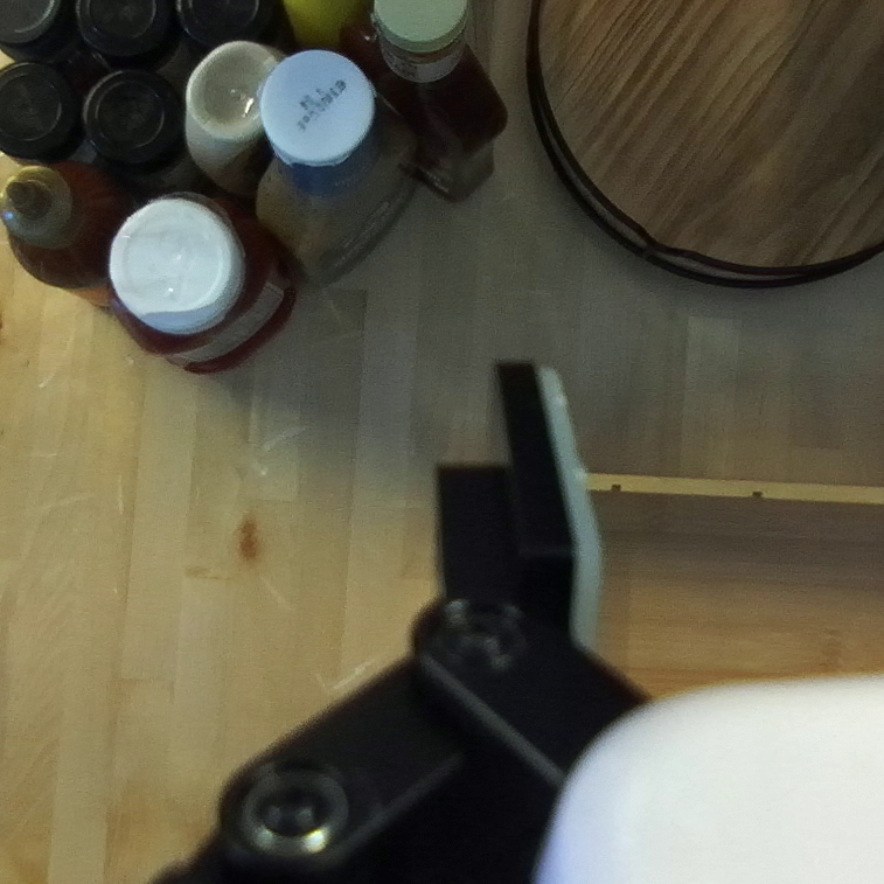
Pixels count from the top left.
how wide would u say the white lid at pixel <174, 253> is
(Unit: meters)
~0.055 m
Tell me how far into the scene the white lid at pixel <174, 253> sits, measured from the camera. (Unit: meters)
~0.493 m
